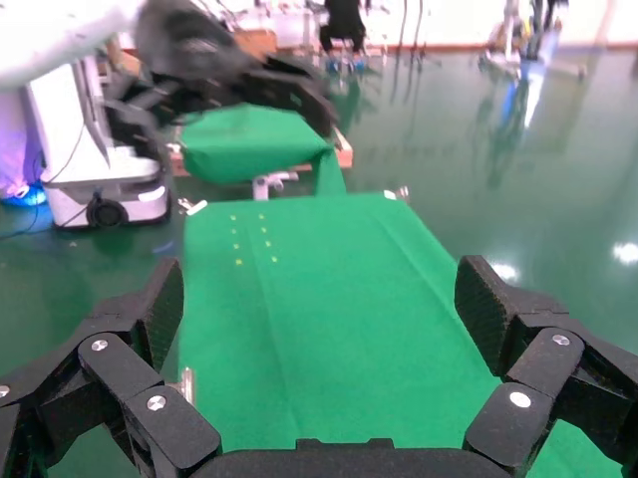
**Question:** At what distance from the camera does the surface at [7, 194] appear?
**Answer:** around 2.15 m

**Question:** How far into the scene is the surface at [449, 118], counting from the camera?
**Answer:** around 3.42 m

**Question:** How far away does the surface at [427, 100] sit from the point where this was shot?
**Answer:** around 3.81 m

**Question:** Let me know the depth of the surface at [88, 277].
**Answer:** around 1.72 m

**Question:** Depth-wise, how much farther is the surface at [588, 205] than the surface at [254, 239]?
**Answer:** around 1.30 m

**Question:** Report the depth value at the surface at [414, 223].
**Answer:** around 1.07 m

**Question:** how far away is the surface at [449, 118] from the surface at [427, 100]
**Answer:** around 0.48 m

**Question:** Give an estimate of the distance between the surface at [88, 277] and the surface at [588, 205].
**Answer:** around 2.42 m

